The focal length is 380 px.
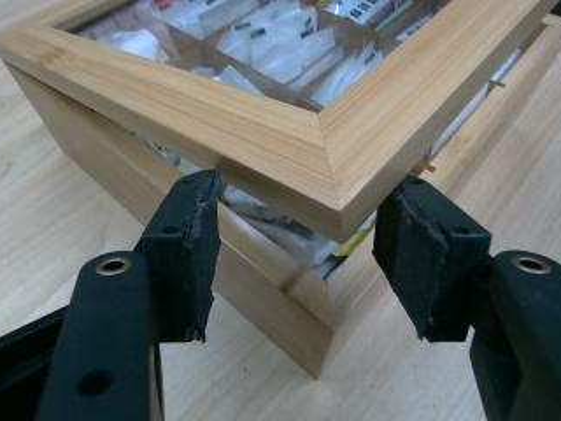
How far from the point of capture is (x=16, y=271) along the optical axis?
21.2 centimetres

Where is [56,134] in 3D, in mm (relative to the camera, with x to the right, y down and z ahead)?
(-144, -49, 241)

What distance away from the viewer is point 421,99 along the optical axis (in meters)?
0.10

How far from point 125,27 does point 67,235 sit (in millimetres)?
131

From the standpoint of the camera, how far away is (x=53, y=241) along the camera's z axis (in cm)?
22.3

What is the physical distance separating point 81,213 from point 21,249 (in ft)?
0.13

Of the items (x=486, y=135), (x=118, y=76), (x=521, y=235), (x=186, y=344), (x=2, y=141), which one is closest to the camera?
(x=118, y=76)

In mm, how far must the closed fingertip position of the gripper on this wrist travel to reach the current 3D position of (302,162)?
23

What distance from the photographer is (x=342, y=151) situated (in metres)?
0.09

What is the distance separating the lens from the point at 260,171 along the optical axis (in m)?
0.09

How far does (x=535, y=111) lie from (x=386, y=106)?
244 millimetres

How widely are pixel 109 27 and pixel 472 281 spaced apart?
0.24m

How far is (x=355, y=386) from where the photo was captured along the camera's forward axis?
17.6 centimetres

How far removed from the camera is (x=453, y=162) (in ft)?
0.52

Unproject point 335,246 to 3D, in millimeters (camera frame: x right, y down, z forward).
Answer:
(21, 14, 146)

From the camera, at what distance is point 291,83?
0.21 meters

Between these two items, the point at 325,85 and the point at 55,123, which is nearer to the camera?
the point at 325,85

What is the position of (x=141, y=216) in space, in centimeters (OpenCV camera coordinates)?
(-8.0, 0.4, 21.7)

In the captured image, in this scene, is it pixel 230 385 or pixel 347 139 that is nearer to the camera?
pixel 347 139

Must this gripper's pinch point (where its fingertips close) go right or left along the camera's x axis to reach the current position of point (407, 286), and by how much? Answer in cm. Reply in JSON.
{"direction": "right", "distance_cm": 2.3}

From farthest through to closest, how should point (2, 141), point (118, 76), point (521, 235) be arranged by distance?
point (2, 141) > point (521, 235) > point (118, 76)

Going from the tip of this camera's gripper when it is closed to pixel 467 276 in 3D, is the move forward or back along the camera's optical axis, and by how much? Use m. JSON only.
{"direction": "back", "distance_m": 0.034}

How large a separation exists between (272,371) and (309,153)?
125 millimetres

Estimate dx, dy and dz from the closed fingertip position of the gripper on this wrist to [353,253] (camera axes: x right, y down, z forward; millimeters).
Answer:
(18, 13, 23)

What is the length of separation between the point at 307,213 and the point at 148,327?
4.6 centimetres

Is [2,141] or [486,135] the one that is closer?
[486,135]

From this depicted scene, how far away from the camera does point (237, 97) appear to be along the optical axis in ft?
0.39
